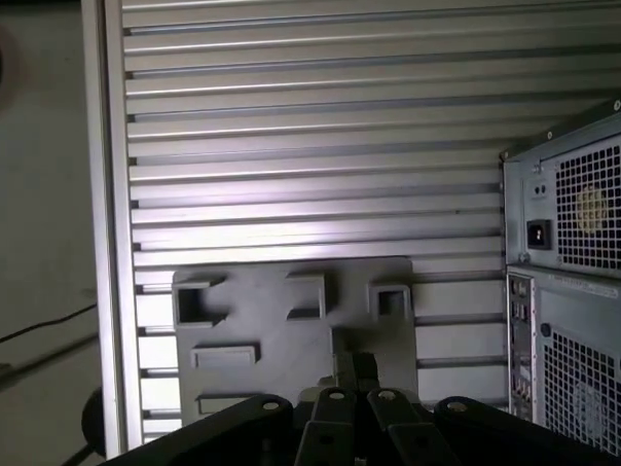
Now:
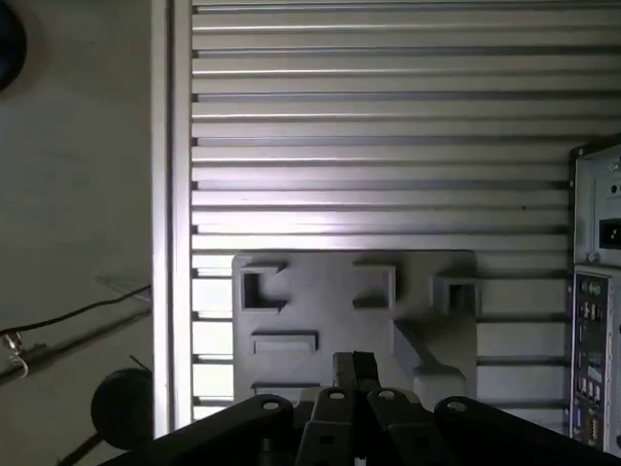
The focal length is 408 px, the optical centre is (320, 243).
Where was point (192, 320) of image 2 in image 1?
[138, 335]
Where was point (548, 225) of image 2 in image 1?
[481, 228]
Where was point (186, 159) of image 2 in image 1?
[124, 178]
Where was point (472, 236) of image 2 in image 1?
[407, 241]
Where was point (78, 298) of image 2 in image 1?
[63, 312]
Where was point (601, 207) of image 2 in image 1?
[528, 208]
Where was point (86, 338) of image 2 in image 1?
[54, 355]
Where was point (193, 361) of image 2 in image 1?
[141, 375]
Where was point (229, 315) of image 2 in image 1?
[173, 329]
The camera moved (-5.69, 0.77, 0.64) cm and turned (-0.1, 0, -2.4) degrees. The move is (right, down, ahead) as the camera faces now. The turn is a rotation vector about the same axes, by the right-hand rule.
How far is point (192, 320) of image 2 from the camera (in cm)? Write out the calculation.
Same point in image 1: (138, 335)
Lens distortion: small
With the camera's turn undone = (138, 335) rotated by (0.1, 0, 2.4) degrees = (134, 327)
Parallax in x = 134 - 192 = -58 px
Pixels from centre = 134 - 320 = -186 px
Depth = (focal length × move right - pixels from centre × move ahead) / parallax = (408 × (-5.69) - (-186) × 0.64) / (-58) = (-2321.52 - (-119.04)) / (-58) = -2202.48 / (-58) = 38.0 cm
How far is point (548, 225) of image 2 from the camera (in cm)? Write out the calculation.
Same point in image 1: (481, 228)
Lens distortion: small
With the camera's turn undone = (481, 228) rotated by (0.1, 0, 2.4) degrees = (482, 234)
Parallax in x = 482 - 548 = -66 px
Pixels from centre = 482 - 320 = 162 px
Depth = (focal length × move right - pixels from centre × move ahead) / parallax = (408 × (-5.69) - 162 × 0.64) / (-66) = (-2321.52 - 103.68) / (-66) = -2425.2 / (-66) = 36.7 cm
